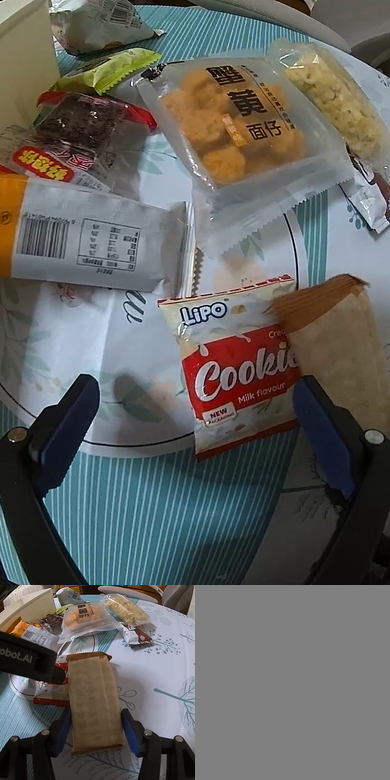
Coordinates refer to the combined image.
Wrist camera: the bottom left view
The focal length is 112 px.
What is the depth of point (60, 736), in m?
0.080
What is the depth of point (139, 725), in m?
0.088
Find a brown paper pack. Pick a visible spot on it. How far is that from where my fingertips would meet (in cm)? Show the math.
Where the fingertips would meet: at (97, 712), depth ≈ 12.9 cm
Brown paper pack: at (96, 700), depth ≈ 12.3 cm
Forward = object depth - fingertip depth = 12.3 - 12.9 = -0.6 cm
Right of the fingertips ≈ -0.2 cm
Down from the fingertips ≈ -1.6 cm
Straight-line distance = √(forward² + right² + down²) = √((-0.6)² + (-0.2)² + (-1.6)²) = 1.7 cm
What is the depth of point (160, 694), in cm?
13.4
